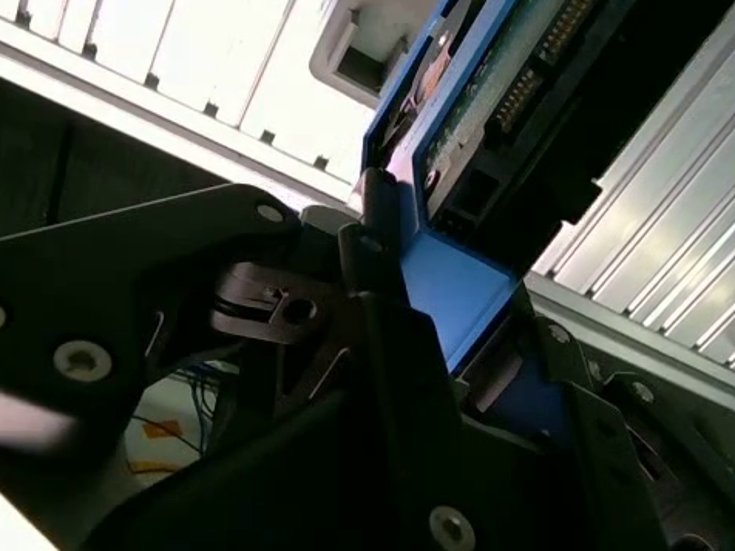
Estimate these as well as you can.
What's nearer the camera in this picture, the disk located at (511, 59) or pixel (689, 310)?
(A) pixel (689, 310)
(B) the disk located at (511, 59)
B
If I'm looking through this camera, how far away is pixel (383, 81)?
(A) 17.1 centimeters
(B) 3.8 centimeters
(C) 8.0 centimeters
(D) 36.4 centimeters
D
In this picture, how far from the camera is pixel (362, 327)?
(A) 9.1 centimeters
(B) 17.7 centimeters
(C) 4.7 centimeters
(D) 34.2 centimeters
A
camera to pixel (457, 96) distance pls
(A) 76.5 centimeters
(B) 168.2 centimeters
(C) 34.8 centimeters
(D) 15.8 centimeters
D
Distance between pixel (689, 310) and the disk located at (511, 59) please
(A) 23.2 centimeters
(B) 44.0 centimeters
B
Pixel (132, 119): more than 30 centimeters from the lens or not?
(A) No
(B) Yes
B
